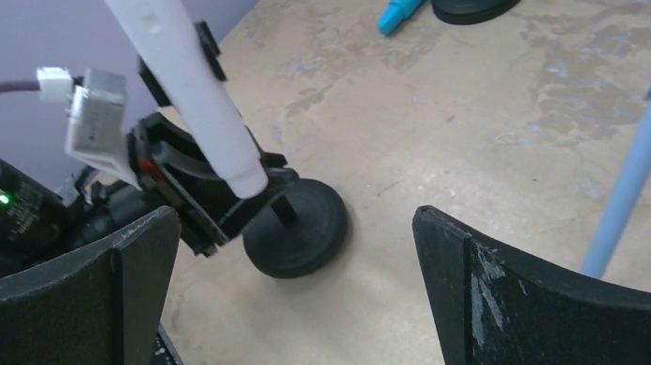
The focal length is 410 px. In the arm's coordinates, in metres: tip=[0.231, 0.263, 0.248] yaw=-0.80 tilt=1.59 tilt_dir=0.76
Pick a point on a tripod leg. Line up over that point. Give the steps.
Tripod leg: pixel (615, 211)
Spot straight below the gripper: (440, 362)
Offset right in the picture: about 0.133 m
Offset up in the picture: about 0.049 m
Picture right, in the arm's axes = (cos(yaw), sin(yaw)) = (cos(-0.80), sin(-0.80)) = (0.697, -0.717)
Picture up, in the arm's axes = (-sin(yaw), cos(yaw)) = (0.717, 0.697)
Move = offset right * picture right + offset up * picture up = 0.133 * (0.697, -0.717) + 0.049 * (0.717, 0.697) = (0.128, -0.061) m
Goal = tip + move = (0.231, 0.263) + (0.128, -0.061) = (0.359, 0.202) m
Length of the move = sqrt(0.128^2 + (-0.061)^2) = 0.142 m
Lined up to begin with (within 0.02 m)? 0.142 >= 0.02, so no
